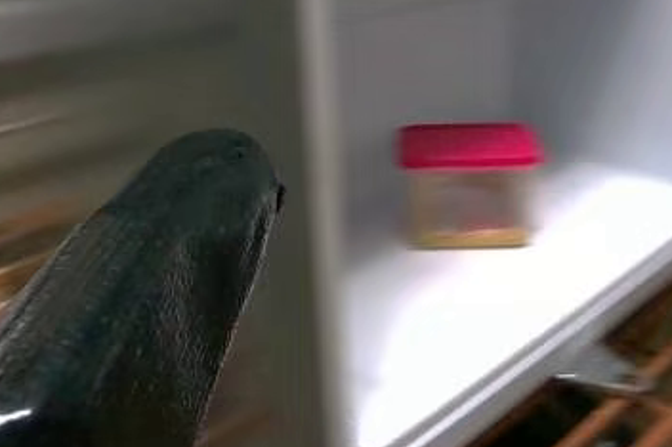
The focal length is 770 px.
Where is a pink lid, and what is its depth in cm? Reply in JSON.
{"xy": [470, 144], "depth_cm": 47.7}
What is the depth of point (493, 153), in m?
0.47
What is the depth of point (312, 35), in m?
0.23
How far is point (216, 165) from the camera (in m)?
0.09
